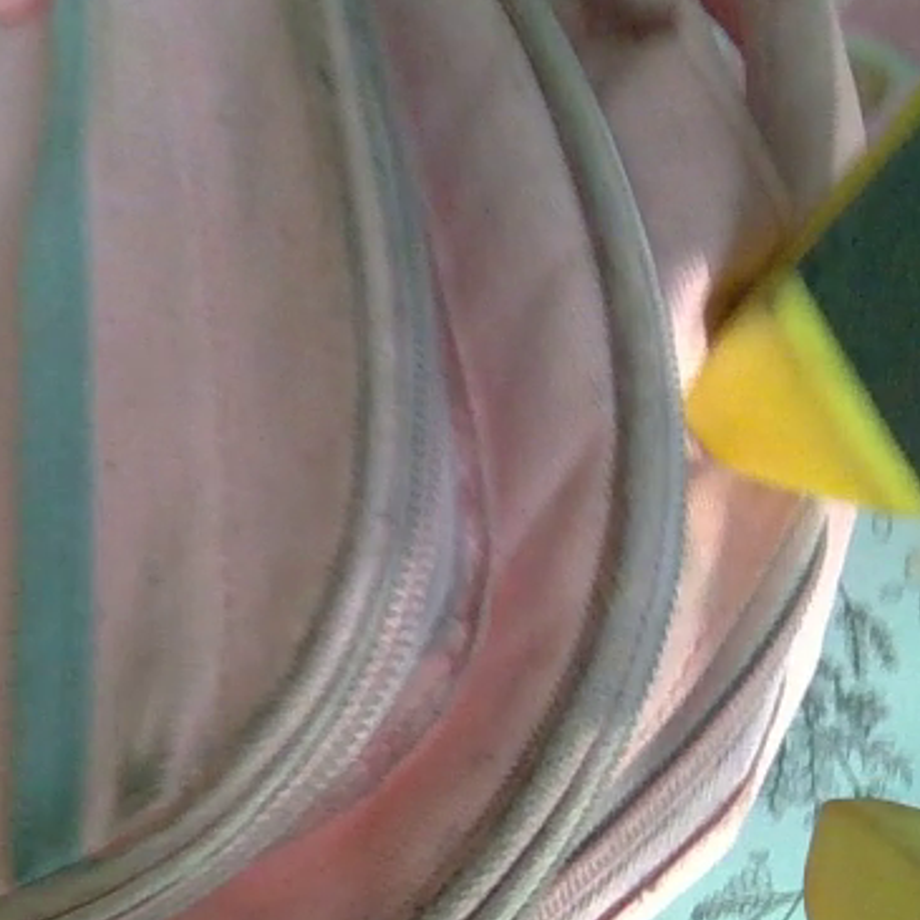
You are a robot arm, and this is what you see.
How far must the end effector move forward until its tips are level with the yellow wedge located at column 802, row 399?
4.5 cm forward.
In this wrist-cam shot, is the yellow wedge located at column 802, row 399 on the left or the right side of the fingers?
Should be right.
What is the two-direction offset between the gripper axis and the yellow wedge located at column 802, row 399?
The gripper should go 5.2 cm right and 3.0 cm up.
